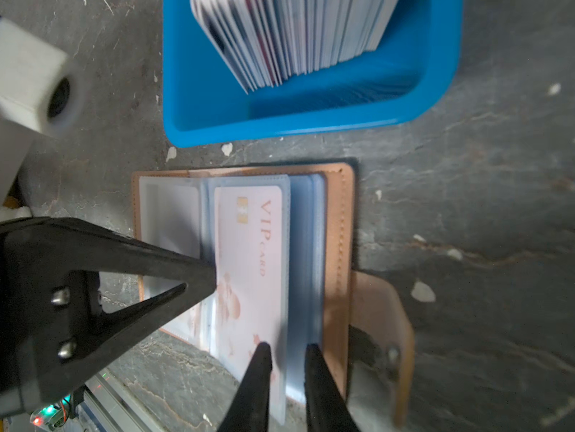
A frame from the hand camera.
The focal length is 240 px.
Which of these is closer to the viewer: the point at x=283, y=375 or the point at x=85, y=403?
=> The point at x=283, y=375, I think.
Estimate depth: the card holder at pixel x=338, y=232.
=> It's 101 millimeters away.
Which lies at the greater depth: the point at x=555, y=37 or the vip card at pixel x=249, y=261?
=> It's the vip card at pixel x=249, y=261.
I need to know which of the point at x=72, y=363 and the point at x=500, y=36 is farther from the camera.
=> The point at x=72, y=363, I'd say.
